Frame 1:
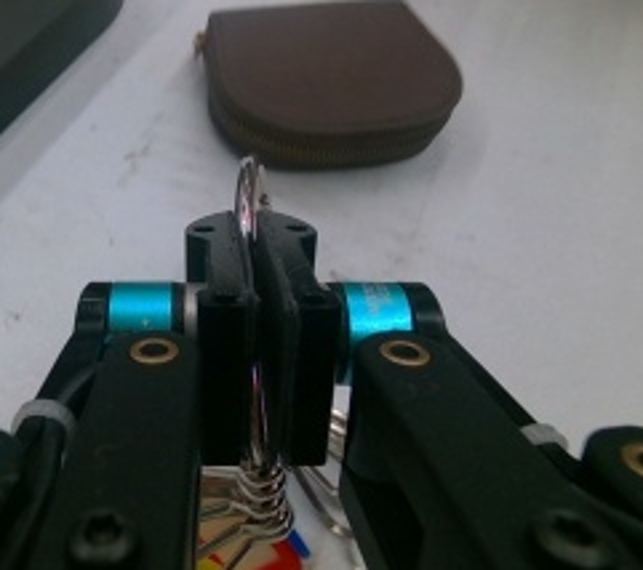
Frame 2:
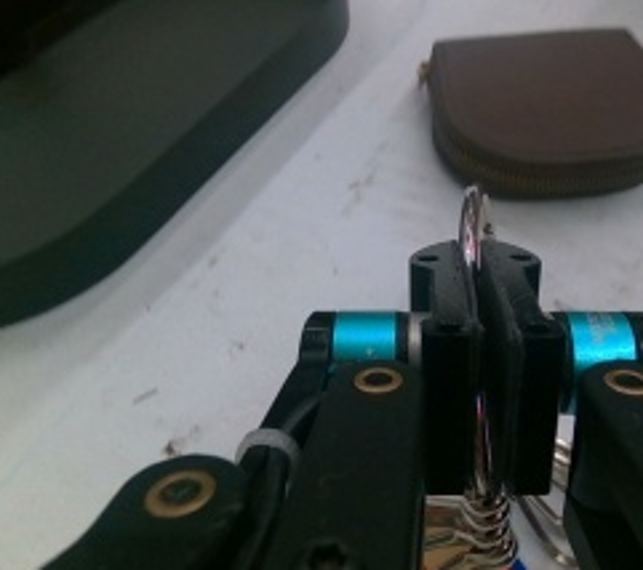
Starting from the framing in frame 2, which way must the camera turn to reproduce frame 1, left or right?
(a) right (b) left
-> a
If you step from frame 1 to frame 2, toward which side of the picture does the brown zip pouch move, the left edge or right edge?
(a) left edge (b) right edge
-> b
